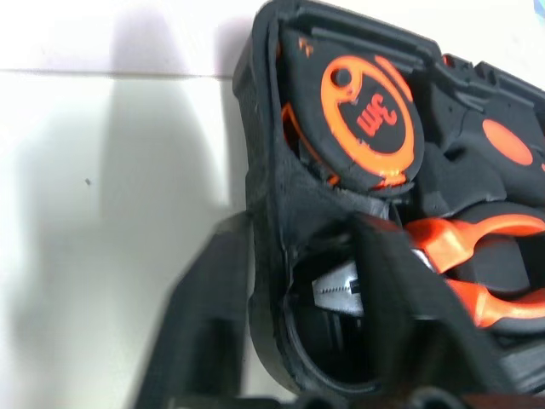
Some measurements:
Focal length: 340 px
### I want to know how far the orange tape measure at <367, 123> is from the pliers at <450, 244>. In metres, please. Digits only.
0.046

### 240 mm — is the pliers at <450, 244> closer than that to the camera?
yes

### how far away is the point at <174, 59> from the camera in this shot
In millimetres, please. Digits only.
120

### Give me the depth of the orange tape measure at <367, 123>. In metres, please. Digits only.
0.105

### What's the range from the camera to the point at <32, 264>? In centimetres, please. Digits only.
8.6

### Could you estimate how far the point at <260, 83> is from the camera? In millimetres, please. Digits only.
96

